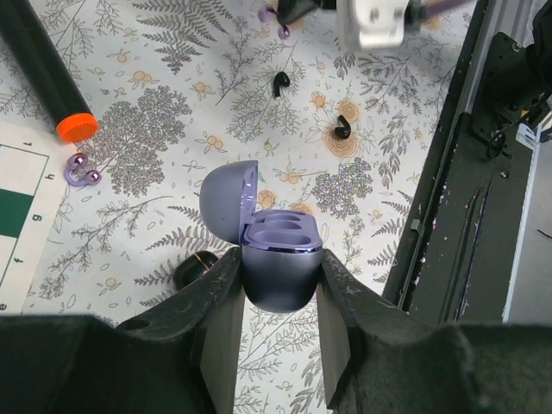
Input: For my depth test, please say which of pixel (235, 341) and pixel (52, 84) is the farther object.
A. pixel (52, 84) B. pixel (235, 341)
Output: A. pixel (52, 84)
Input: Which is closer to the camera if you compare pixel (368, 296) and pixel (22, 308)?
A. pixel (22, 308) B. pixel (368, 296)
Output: B. pixel (368, 296)
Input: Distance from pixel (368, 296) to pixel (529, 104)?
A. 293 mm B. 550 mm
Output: B. 550 mm
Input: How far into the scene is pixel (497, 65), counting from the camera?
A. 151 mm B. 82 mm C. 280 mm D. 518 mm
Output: D. 518 mm
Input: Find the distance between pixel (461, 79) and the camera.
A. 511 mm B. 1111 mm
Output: A. 511 mm
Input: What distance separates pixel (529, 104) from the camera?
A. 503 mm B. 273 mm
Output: A. 503 mm
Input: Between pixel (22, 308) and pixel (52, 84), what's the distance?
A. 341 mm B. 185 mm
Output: B. 185 mm
